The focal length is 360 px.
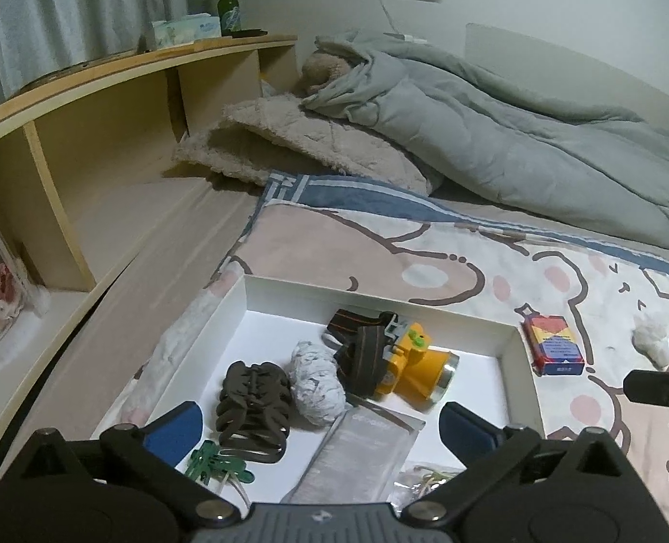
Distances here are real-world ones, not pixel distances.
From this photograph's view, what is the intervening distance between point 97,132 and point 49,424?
0.634 metres

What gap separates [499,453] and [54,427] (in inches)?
16.21

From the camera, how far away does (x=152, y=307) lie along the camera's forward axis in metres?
0.425

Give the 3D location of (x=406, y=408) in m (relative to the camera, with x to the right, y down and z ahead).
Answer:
(0.069, 0.127, 0.318)

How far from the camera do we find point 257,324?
393 mm

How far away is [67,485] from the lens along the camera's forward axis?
0.050m

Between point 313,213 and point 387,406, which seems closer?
point 387,406

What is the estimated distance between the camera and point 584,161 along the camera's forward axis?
2.167 ft

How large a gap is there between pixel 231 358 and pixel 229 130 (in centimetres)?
50.2

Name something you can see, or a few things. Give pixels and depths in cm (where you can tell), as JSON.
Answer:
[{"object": "white tray", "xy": [522, 355], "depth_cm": 33.1}, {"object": "yellow headlamp", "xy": [411, 367], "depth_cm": 31.6}, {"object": "clear flat packet", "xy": [360, 452]}, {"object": "green clip", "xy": [220, 466], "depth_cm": 23.5}]

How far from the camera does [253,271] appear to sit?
0.451 m

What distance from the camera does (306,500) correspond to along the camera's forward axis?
0.727 ft

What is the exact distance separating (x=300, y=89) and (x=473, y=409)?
768 millimetres

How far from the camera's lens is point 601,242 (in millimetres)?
581

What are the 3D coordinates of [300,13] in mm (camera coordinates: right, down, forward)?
(-102, -883, 985)

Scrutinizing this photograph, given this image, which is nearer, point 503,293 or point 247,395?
point 247,395

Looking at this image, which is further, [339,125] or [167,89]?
[167,89]

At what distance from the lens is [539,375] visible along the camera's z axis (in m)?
0.356
